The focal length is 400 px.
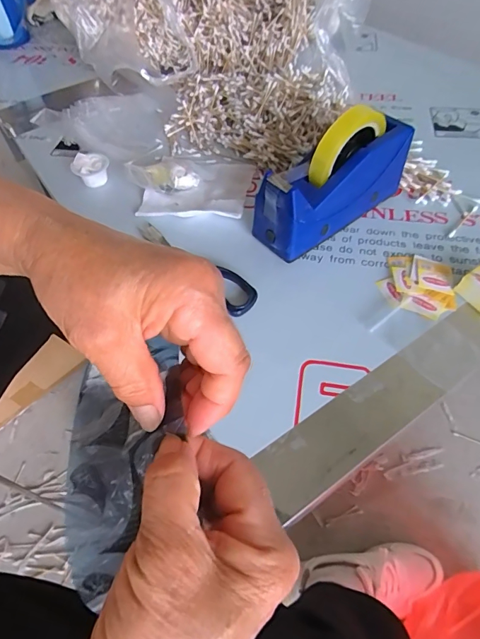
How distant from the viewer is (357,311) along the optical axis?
0.446 meters

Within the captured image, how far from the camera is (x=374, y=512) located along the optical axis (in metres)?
0.753

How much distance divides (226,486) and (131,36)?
794 mm

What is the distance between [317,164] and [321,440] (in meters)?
0.287

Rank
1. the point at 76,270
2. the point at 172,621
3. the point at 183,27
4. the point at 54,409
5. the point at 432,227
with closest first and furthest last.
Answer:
the point at 172,621 → the point at 76,270 → the point at 432,227 → the point at 183,27 → the point at 54,409

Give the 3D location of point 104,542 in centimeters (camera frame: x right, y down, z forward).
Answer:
(-6.1, 10.1, 18.3)

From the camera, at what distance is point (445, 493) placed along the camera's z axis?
0.770m

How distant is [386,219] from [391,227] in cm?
1.8

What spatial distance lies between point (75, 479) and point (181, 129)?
0.596 metres

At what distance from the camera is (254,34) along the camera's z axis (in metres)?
0.702

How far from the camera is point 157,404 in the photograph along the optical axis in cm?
19.2

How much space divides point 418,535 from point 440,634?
303 millimetres

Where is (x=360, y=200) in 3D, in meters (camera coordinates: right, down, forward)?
(0.147, -0.147, 0.491)

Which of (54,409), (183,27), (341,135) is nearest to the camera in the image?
(341,135)

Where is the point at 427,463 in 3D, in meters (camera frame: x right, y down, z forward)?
(0.361, 0.278, 0.801)

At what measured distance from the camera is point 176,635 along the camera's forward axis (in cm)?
13.8

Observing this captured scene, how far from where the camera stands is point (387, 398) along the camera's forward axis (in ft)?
1.269

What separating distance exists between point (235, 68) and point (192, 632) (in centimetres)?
81.0

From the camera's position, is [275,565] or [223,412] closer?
[275,565]

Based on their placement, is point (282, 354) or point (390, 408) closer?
point (390, 408)

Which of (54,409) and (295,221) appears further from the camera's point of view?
(54,409)

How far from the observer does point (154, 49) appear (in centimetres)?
72.6

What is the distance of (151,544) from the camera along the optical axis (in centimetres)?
15.0
